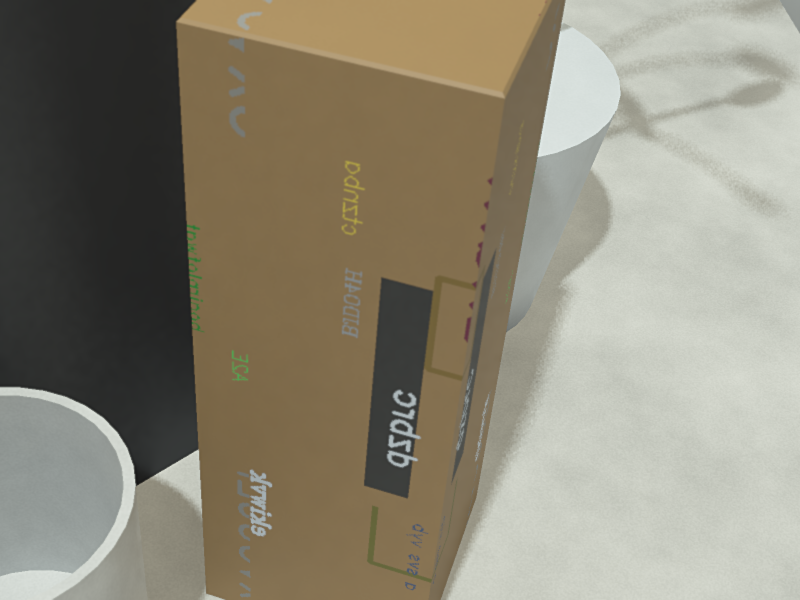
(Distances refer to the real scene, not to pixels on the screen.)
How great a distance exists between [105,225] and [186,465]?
0.119 metres

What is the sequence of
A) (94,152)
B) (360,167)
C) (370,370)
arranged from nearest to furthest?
(360,167) < (370,370) < (94,152)

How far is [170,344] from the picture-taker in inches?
15.93

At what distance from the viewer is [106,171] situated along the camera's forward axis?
1.130ft

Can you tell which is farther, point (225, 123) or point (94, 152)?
point (94, 152)

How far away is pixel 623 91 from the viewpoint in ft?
2.133

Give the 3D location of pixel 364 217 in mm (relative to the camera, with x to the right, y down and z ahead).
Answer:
(-8, -19, 282)

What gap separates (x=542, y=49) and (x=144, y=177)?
127 mm

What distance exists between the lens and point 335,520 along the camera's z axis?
1.170 ft

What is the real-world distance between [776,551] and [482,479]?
10.5 cm

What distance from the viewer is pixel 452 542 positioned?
395 millimetres

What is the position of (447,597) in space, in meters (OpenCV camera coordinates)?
(0.016, 0.098, 0.409)

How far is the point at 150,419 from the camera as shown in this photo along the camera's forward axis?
419 mm

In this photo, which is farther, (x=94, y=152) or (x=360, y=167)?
(x=94, y=152)

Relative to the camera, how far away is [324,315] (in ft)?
1.003

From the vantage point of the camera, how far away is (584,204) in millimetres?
575

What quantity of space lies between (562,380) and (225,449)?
17.7cm

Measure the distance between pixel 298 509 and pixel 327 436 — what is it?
0.116ft

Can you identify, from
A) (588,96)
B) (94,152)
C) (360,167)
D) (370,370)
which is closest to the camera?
(360,167)

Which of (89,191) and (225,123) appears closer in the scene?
(225,123)

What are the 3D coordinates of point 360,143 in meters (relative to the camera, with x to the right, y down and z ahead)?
(-0.009, -0.034, 0.269)

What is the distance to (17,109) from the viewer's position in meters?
0.312

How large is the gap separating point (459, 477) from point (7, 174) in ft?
0.496
